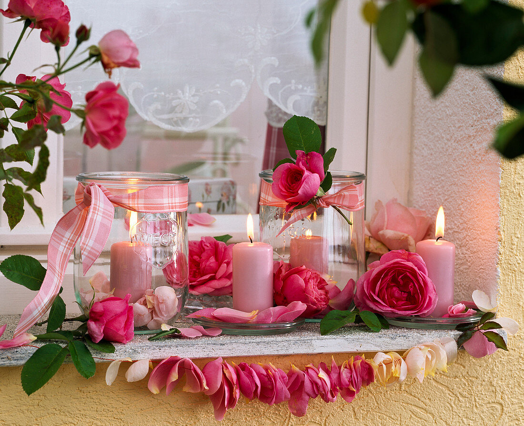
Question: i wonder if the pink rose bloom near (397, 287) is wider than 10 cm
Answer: No.

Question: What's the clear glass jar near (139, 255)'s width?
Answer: Around 10.7 cm.

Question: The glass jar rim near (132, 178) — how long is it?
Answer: Around 10.6 cm.

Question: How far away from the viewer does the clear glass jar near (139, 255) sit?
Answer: Around 68.3 cm.

